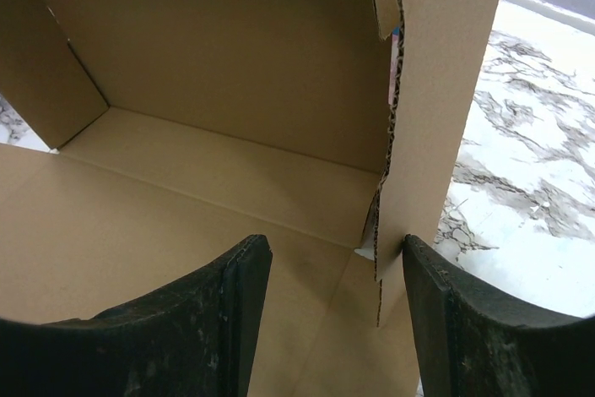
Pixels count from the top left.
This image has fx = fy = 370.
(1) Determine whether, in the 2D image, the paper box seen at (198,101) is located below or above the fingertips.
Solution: above
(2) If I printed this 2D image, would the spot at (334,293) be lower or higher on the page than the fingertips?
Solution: lower
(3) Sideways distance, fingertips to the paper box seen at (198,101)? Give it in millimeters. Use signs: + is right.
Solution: -103
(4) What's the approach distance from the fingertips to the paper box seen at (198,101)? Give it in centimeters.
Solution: 14.4
